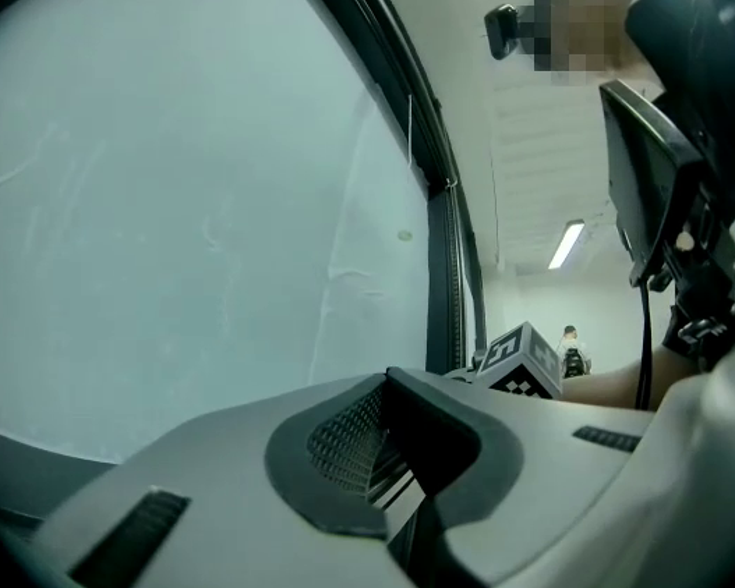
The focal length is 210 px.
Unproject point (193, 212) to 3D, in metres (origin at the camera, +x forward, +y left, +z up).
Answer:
(0.116, 0.120, 0.052)

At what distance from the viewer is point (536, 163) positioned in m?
1.350

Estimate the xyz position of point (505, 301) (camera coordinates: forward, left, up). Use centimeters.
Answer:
(284.3, -210.1, -15.5)

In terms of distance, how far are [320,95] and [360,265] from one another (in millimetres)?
259

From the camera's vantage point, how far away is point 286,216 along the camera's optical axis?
18.6 centimetres

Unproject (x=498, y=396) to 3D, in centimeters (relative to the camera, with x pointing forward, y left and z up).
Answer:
(7.4, -5.3, -4.4)

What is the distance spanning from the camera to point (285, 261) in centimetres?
18.5

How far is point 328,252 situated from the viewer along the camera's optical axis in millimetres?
236

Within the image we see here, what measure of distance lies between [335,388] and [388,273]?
0.938ft

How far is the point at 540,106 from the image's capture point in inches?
35.04

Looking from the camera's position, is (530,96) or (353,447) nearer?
(353,447)

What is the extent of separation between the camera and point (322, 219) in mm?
230

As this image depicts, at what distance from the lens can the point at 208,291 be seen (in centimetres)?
12.7

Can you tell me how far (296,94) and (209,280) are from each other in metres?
0.242

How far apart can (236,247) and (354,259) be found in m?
0.160

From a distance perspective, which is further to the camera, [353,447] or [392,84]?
[392,84]

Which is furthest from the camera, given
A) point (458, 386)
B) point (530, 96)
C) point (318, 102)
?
point (530, 96)

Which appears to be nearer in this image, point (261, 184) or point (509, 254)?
point (261, 184)

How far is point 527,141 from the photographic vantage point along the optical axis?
1188 mm

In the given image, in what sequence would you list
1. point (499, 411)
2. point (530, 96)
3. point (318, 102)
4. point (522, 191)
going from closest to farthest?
point (499, 411) < point (318, 102) < point (530, 96) < point (522, 191)

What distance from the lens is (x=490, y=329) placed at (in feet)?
9.075

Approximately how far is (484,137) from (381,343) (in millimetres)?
1820

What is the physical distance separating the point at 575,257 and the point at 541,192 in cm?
160.8
